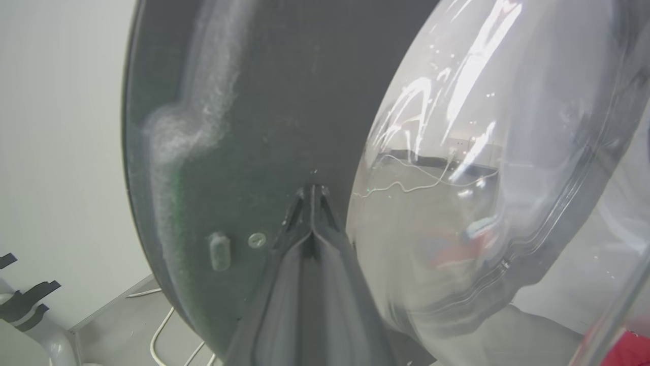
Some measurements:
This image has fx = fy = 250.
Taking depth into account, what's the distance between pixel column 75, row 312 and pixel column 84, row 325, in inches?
I'd say 4.0 inches.
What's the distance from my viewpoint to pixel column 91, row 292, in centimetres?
Somewhere near 69.2 centimetres.
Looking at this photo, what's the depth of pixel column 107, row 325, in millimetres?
739 millimetres from the camera.
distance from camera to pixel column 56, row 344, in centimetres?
It's roughly 59.5 centimetres from the lens.
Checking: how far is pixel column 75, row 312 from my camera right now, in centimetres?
Depth: 67.8 centimetres.
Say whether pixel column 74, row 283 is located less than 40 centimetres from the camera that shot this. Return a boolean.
false
